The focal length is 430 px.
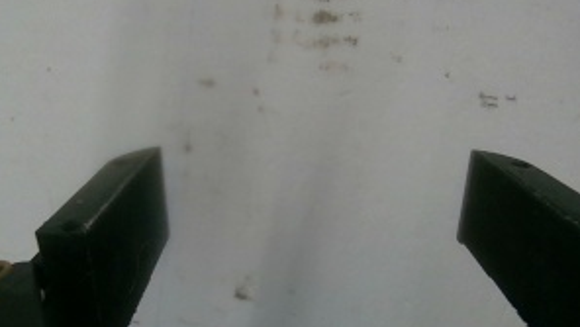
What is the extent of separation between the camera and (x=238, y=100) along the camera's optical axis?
195mm

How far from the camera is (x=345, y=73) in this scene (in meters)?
0.19

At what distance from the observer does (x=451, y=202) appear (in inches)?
7.65

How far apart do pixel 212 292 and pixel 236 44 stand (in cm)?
11.9

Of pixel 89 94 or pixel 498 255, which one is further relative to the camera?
pixel 89 94

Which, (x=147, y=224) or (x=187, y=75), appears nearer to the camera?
(x=147, y=224)

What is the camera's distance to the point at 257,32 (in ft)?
0.63

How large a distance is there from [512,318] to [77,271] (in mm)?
197

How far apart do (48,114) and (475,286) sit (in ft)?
0.71

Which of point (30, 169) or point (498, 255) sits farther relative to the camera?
point (30, 169)

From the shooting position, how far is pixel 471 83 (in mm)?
188

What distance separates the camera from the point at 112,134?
20.1cm

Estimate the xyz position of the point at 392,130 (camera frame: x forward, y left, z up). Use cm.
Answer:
(19.2, -4.6, 1.5)

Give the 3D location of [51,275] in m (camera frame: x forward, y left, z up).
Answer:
(0.067, 0.038, -0.018)

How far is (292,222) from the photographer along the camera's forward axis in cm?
20.0

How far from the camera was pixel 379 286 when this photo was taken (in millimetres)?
201

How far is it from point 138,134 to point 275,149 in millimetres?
66

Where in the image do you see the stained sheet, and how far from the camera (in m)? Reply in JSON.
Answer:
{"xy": [298, 73], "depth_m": 0.192}
